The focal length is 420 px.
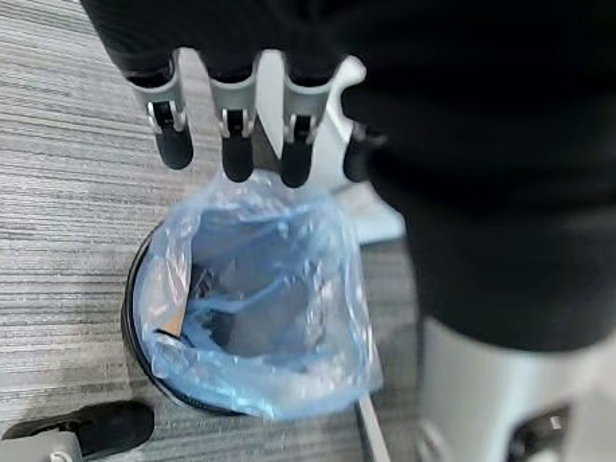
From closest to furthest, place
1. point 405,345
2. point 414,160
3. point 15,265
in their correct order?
point 414,160
point 15,265
point 405,345

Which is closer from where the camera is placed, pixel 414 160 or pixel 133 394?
pixel 414 160

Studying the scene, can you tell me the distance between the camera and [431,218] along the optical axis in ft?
0.203

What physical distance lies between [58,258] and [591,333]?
62.9 centimetres

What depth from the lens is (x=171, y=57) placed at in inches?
4.91

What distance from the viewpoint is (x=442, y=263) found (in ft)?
0.212

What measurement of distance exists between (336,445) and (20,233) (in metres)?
0.559

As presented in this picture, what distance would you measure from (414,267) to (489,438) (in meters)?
0.033

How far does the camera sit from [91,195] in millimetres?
595

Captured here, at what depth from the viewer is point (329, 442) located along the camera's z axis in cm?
66.9

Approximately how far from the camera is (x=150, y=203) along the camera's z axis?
62.4 centimetres

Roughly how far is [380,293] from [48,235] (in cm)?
53.6

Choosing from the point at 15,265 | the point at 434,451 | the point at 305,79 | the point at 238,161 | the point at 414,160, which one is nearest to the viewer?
the point at 414,160

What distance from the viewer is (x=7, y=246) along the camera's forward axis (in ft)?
1.786

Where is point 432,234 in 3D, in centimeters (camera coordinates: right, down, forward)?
(1.9, 0.1, 6.3)

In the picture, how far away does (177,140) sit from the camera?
173 millimetres

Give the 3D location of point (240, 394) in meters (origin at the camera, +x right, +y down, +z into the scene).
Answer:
(-0.066, 0.160, 0.408)

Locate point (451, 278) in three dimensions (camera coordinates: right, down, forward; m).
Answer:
(0.022, 0.007, 0.065)

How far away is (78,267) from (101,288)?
0.132 feet

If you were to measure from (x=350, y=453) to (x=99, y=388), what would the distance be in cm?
40.0

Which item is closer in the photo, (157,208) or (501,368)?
(501,368)

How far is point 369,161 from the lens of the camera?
0.071 m

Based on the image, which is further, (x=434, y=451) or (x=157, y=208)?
(x=157, y=208)
